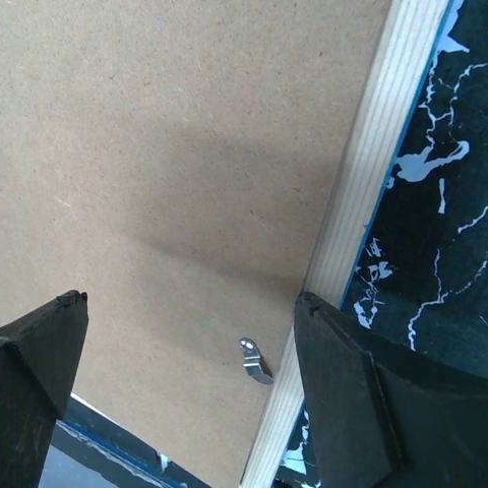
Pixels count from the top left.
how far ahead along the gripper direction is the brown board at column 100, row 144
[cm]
5.2
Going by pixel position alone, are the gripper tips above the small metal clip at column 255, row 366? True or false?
true
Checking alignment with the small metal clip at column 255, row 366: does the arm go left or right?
right
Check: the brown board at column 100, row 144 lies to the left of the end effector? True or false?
true
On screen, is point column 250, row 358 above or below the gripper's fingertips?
below
